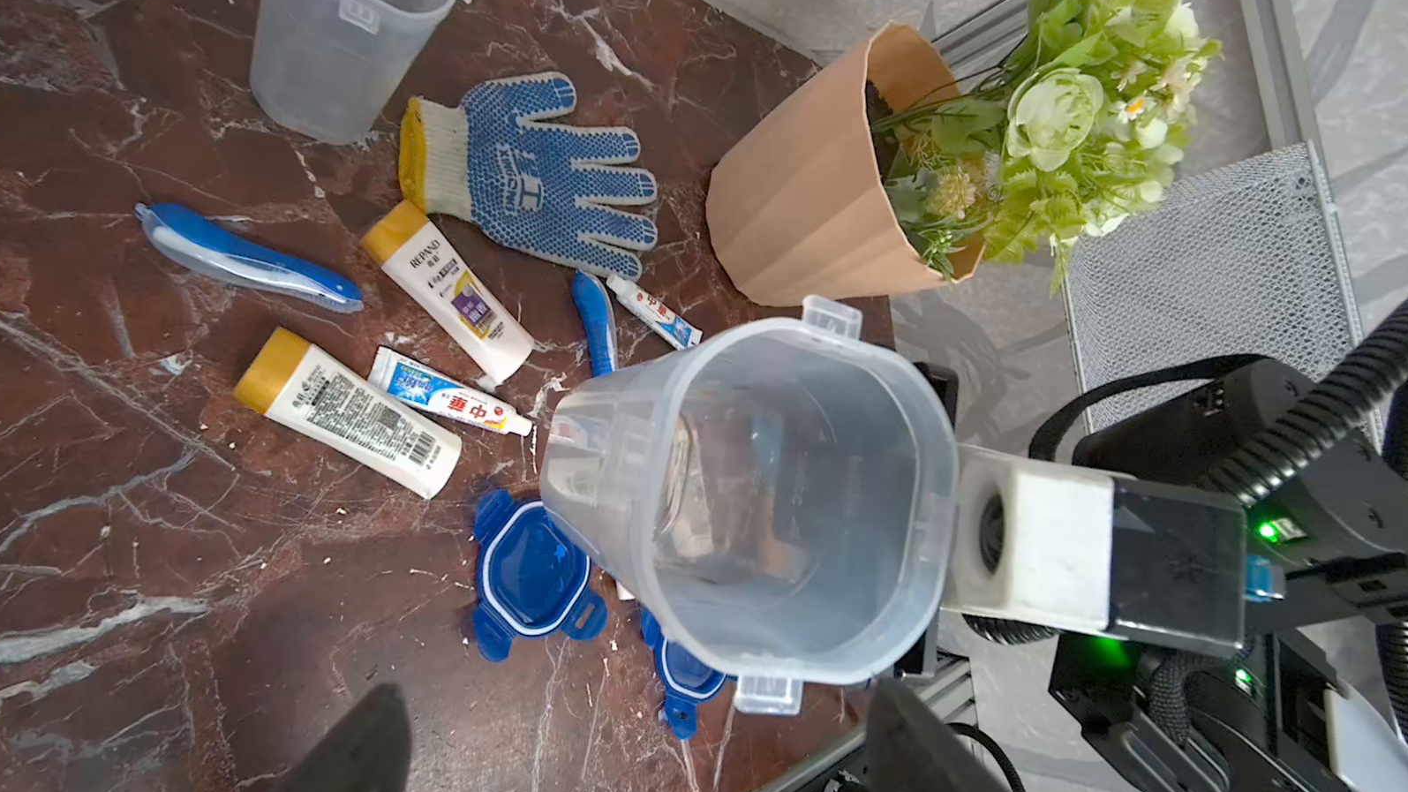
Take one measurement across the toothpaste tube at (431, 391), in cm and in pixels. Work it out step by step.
Real span ≈ 10.5 cm
Endpoints: (372, 365), (526, 434)
Apparent span = √((526 - 372)² + (434 - 365)²) = 169 px
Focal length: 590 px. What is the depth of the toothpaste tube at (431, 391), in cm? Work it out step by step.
Distance = focal length × real span / apparent span = 590 × 10.5 / 169 = 36.7 cm
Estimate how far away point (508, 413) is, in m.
0.398
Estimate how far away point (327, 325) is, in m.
0.352
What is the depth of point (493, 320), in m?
0.390
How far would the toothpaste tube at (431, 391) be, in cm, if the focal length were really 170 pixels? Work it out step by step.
Distance = focal length × real span / apparent span = 170 × 10.5 / 169 = 10.6 cm
